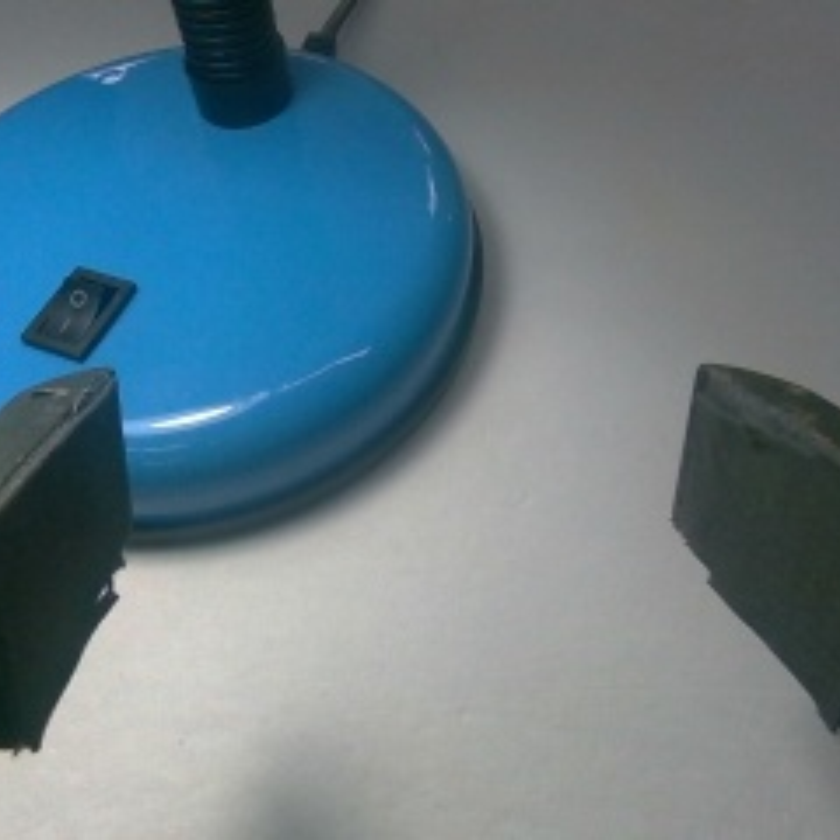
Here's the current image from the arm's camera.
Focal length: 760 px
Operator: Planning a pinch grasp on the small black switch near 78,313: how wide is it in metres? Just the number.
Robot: 0.018
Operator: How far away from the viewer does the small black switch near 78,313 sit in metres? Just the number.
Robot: 0.154
